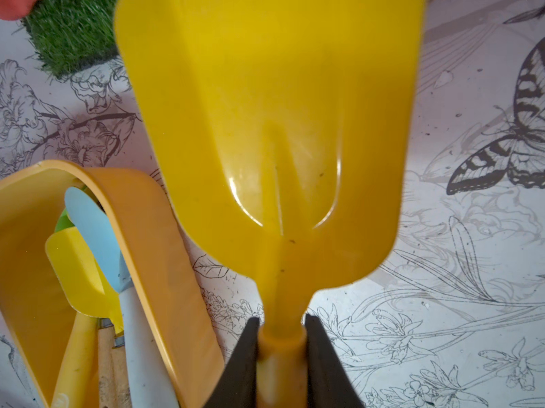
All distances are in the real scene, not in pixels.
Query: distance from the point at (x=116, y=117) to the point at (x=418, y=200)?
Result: Going straight from the point at (x=116, y=117) to the point at (x=418, y=200) covers 26.1 cm.
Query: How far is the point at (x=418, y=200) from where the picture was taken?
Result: In camera coordinates, the point at (x=418, y=200) has a depth of 15.4 cm.
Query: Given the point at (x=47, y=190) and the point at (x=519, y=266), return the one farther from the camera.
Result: For the point at (x=47, y=190) versus the point at (x=519, y=266), the deeper object is the point at (x=47, y=190).
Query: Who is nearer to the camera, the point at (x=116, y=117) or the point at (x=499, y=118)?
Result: Weighing the point at (x=116, y=117) against the point at (x=499, y=118) for camera distance, the nearer is the point at (x=499, y=118).
